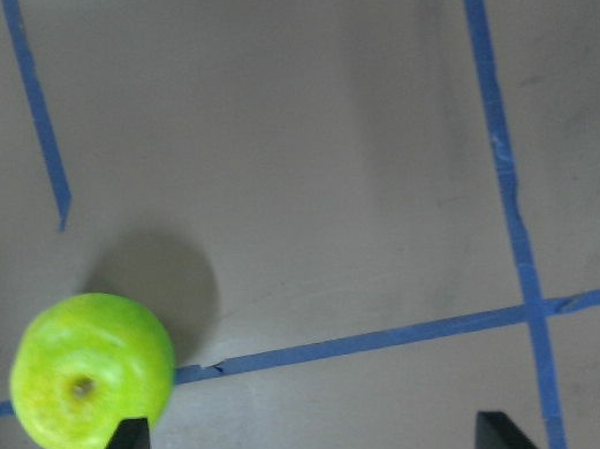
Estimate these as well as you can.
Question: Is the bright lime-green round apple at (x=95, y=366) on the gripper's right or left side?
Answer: left

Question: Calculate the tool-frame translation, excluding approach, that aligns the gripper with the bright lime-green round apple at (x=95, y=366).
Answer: left: 102mm / down: 23mm

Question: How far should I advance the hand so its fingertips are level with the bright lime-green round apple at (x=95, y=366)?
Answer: 112mm

